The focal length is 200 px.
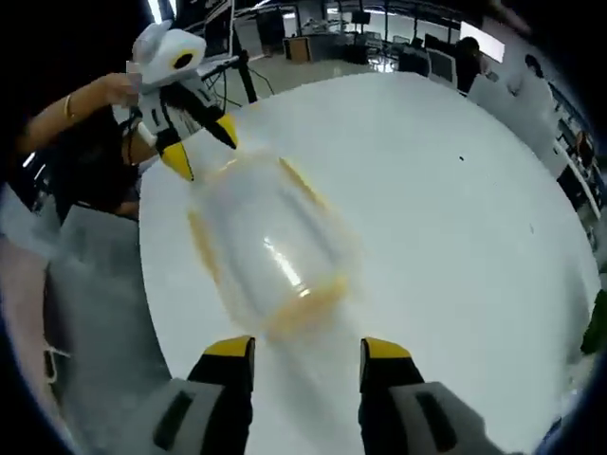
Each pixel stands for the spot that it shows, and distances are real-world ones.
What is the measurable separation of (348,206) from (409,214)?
8.1 cm

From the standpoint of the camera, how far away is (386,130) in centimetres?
32.1

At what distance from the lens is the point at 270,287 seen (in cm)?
21.1

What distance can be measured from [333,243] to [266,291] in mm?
93

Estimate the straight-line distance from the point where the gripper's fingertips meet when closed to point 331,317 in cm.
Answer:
6.7

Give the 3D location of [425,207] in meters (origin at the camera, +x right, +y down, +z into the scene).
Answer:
(0.164, -0.049, 0.234)

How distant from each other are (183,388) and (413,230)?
25.6cm

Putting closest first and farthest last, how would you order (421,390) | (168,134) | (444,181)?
(421,390)
(168,134)
(444,181)

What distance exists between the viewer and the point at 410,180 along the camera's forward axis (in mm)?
257

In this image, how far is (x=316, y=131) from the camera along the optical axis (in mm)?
334

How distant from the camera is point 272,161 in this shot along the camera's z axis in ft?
0.998

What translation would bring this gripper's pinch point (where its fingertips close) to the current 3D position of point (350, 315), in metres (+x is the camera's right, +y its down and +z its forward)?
(0.034, 0.017, 0.060)

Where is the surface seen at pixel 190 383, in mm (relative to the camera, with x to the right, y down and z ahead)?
(-41, 50, 49)

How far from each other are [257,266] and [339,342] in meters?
0.123

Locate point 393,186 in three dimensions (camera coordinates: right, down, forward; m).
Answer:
(0.125, -0.080, 0.255)

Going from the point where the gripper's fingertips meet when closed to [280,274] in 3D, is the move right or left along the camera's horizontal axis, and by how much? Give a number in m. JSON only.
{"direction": "left", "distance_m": 0.039}

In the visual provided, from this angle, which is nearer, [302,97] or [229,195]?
[229,195]

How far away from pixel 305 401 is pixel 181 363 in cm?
15.5

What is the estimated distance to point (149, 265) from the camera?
246mm

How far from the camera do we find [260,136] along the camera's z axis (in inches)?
13.66

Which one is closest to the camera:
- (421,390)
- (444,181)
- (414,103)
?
(421,390)

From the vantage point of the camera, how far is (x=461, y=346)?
148mm

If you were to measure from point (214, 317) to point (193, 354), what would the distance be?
57 mm

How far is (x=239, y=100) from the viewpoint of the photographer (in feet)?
6.814

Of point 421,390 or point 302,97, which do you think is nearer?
point 421,390

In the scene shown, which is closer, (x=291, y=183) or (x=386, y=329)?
(x=386, y=329)

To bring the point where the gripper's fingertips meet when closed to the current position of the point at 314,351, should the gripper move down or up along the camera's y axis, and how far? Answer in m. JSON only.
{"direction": "down", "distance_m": 0.051}
